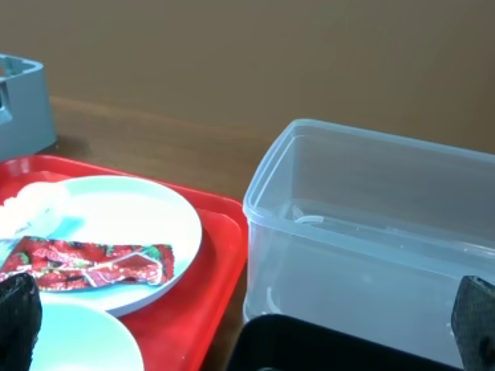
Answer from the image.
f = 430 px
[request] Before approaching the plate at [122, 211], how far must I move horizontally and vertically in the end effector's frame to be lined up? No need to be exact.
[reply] Left 12cm, down 17cm
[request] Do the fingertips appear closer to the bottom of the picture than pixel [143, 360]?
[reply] No
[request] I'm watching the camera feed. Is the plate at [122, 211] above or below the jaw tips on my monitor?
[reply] Above
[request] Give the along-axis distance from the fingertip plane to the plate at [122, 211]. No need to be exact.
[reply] 28cm
